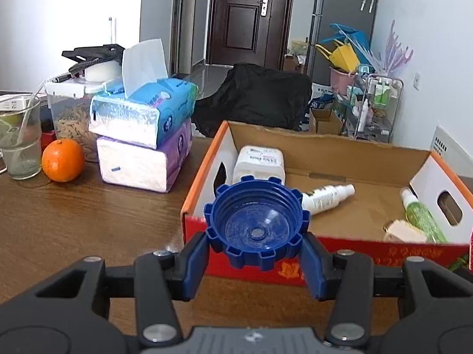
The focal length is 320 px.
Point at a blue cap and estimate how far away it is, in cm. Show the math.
Location: (257, 222)
Endpoints: (205, 219), (307, 226)
Size in pixels = √((307 - 205)² + (226 - 219)²) = 102 px
True size ≈ 4.8 cm
Distance from the camera = focal length × true size / size in pixels = 320 × 4.8 / 102 = 15.1 cm
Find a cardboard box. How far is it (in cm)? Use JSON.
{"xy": [379, 169], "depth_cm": 47.4}
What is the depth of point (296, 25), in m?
4.28
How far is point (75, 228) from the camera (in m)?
0.32
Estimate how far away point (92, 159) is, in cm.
44.7
